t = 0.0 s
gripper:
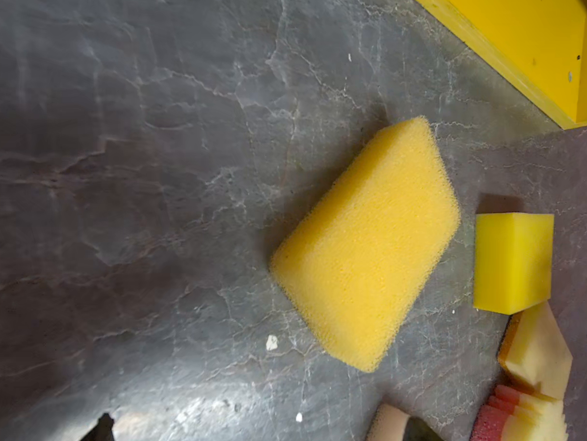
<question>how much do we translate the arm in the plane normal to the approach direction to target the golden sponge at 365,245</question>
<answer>right by 5.1 cm, then up by 2.2 cm</answer>
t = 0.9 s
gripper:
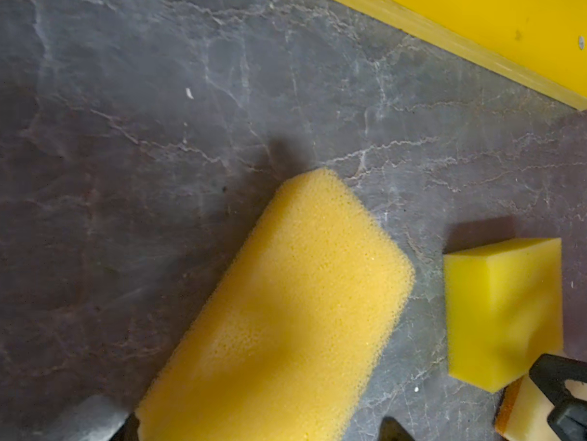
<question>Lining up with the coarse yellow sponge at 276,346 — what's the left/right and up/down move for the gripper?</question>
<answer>right by 0.7 cm, then up by 1.0 cm</answer>
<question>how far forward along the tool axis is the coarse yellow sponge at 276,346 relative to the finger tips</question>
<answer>2.6 cm</answer>
